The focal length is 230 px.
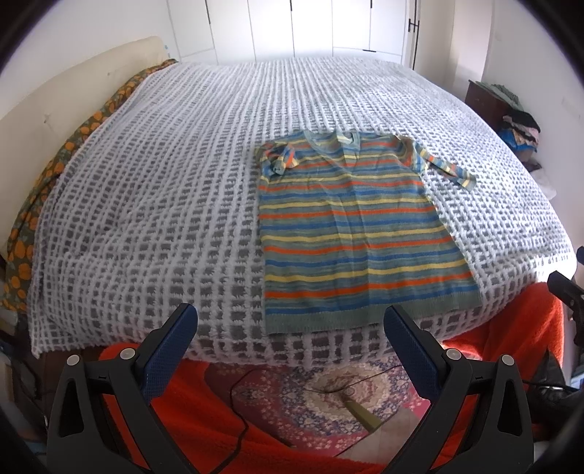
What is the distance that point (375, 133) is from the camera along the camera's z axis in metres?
0.592

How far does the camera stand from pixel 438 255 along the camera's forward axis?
341 millimetres

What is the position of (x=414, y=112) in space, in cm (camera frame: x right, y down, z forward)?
(49.3, -50.4, 68.0)

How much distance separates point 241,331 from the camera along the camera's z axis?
30.1 centimetres

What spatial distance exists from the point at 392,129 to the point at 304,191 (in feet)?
1.338

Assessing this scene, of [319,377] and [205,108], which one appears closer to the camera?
[319,377]

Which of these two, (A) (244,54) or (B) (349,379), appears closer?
(B) (349,379)

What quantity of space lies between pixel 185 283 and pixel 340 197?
1.119 ft

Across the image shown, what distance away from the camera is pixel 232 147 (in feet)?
1.953

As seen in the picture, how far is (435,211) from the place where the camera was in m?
0.402

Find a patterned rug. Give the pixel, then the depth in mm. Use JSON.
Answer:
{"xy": [328, 393], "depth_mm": 639}

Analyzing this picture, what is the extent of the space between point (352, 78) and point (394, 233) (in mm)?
998

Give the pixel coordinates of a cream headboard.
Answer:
(54, 109)

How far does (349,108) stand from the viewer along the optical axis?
27.48 inches

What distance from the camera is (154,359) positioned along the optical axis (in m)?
0.068

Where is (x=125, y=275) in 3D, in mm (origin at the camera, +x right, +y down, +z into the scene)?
(-330, 71, 363)

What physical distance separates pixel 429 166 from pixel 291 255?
17.84 inches

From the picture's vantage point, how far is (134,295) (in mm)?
337
